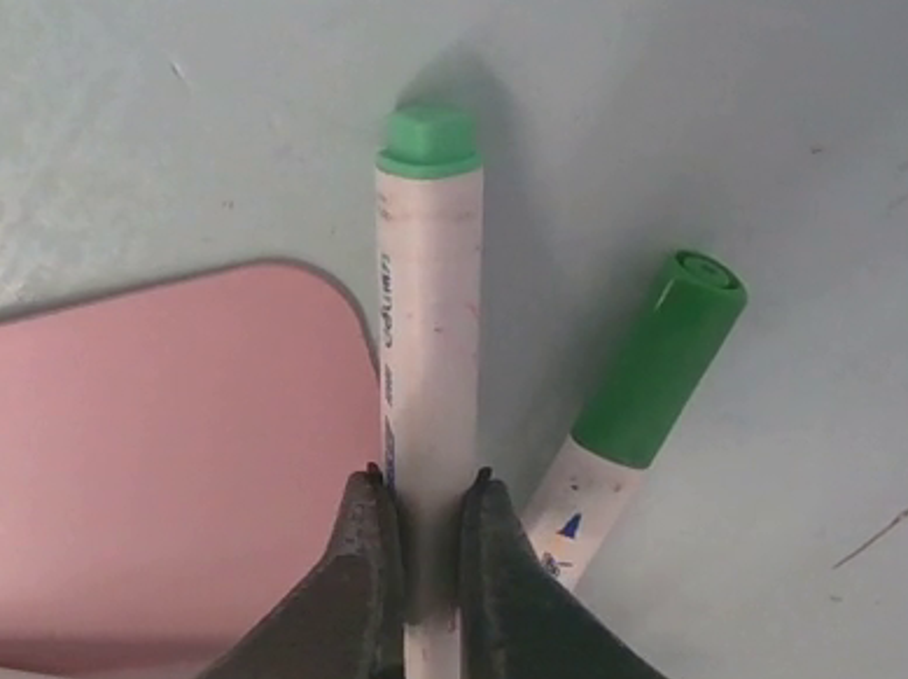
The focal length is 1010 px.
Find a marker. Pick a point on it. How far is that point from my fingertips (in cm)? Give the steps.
Where the fingertips would meet: pixel (436, 493), depth ~ 14.9 cm
Marker: pixel (696, 297), depth ~ 13.0 cm
Ahead = object depth - fingertip depth = 13.0 - 14.9 = -1.9 cm
Right of the fingertips ~ 3.4 cm
Down from the fingertips ~ -2.7 cm
Straight-line distance = sqrt(ahead**2 + right**2 + down**2) = sqrt((-1.9)**2 + 3.4**2 + (-2.7)**2) = 4.7 cm
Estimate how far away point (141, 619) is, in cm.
17.1
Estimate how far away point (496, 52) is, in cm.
12.0
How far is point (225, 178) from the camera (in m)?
0.127
